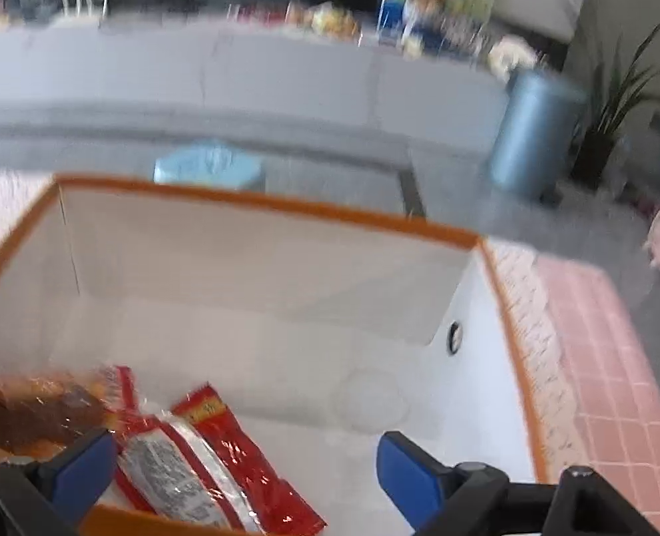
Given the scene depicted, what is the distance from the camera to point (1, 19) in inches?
56.71

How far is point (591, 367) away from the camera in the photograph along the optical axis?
425 mm

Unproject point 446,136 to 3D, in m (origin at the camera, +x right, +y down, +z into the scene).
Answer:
(0.410, -0.454, 1.657)

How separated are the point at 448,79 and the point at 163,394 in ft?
4.856

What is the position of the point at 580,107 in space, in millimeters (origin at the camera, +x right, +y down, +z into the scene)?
(784, -503, 1349)

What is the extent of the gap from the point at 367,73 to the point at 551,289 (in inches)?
47.76

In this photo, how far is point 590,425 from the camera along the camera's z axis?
37.1 centimetres

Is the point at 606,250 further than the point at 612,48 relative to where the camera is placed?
No

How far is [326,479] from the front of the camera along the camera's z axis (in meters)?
0.296

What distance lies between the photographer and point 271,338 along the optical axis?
14.63 inches

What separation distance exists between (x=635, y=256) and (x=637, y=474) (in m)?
1.378

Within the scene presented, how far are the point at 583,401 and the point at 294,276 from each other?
27.6cm

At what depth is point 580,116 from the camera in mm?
1376

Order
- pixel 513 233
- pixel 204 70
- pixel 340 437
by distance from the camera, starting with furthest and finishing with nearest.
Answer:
pixel 204 70 → pixel 513 233 → pixel 340 437

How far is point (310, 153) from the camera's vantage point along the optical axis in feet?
4.896

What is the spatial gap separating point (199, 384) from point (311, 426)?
0.082 meters

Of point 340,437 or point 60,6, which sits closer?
point 340,437

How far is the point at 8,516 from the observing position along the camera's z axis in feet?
0.198

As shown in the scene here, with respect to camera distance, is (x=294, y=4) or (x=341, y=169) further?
(x=294, y=4)

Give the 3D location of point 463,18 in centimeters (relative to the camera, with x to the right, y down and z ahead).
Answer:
(50.2, -88.6, 158.1)

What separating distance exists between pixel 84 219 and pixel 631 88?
2.050 metres

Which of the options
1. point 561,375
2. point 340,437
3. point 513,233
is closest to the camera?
point 340,437

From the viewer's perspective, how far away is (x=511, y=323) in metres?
0.268
